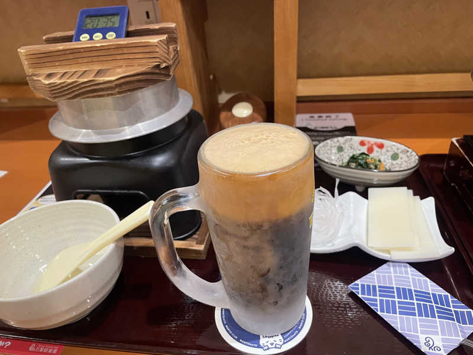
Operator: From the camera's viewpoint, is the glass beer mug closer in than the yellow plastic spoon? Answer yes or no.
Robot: Yes
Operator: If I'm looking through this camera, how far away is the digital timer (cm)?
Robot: 47.3 cm
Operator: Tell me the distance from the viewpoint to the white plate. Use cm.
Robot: 46.6 cm
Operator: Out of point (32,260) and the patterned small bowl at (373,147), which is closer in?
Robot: Point (32,260)
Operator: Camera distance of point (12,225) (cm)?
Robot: 44.0 cm
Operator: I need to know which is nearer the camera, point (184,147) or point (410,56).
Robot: Point (184,147)
